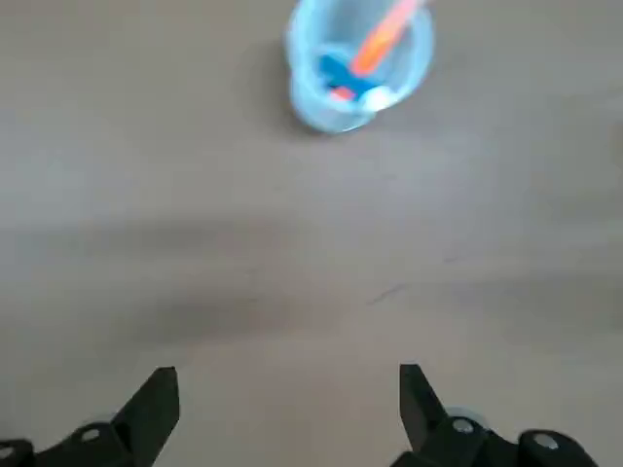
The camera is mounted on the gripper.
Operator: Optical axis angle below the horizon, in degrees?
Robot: 83 deg
